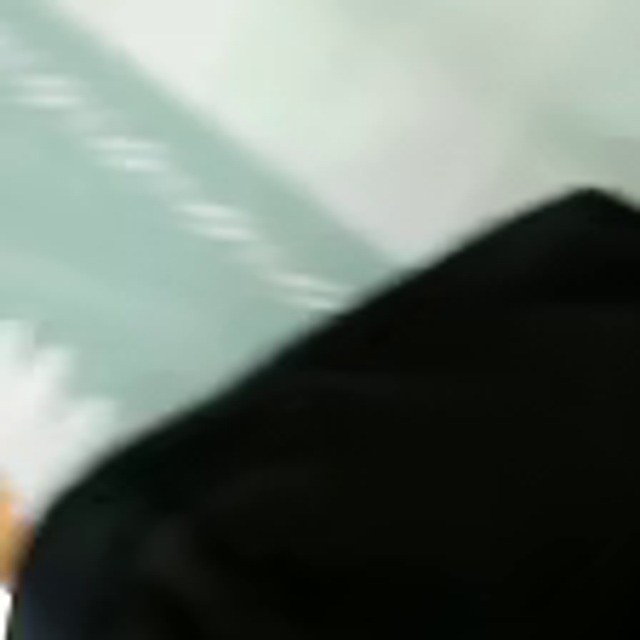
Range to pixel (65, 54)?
approx. 37.3 centimeters

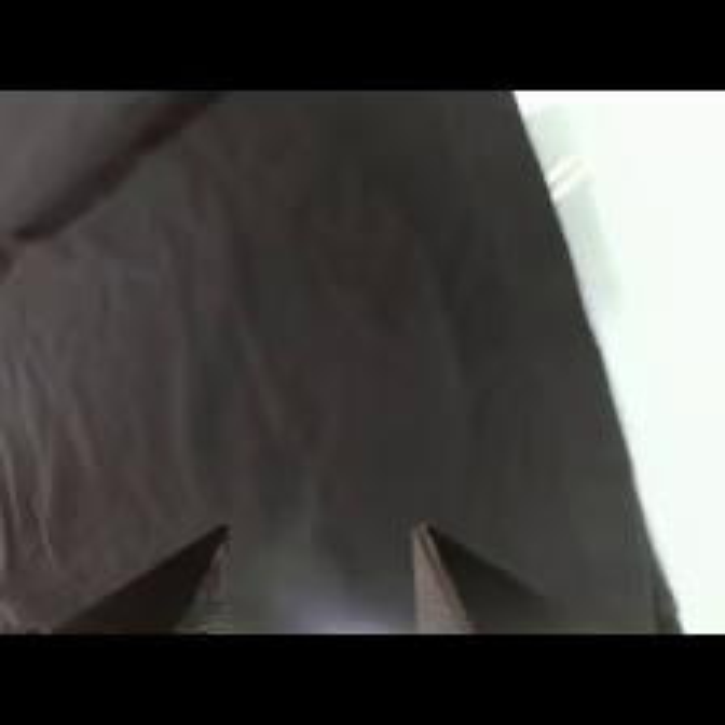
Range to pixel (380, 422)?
approx. 26.8 centimeters

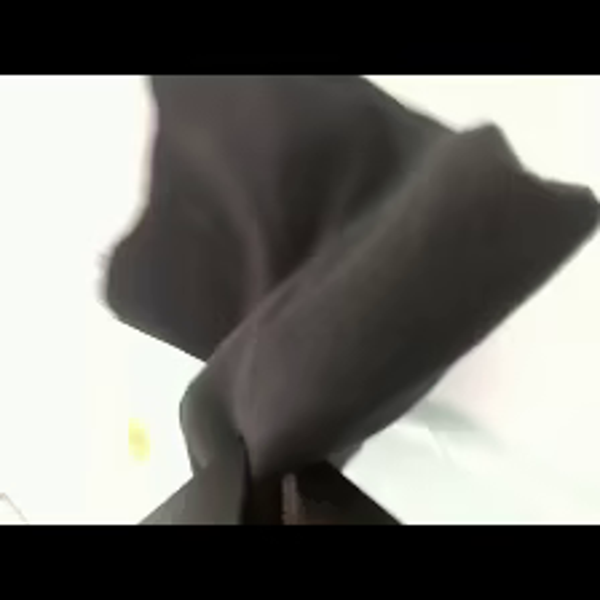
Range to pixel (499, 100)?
approx. 24.8 centimeters

